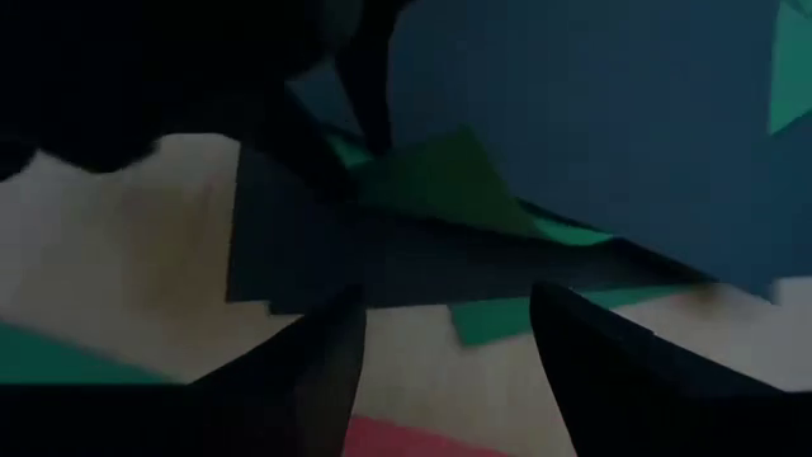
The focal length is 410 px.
Operator: so is the green paper sheet located at (791,93) left of the tool tip or what
Answer yes or no.
Robot: No
Operator: Report the green paper sheet located at (791,93)'s offset above or below the gripper's aim line in the gripper's own frame.
Robot: Up: 0.048 m
Operator: How deep is the green paper sheet located at (791,93) relative to the fingertips, in the gripper's pointing direction?
Robot: Roughly 0.132 m
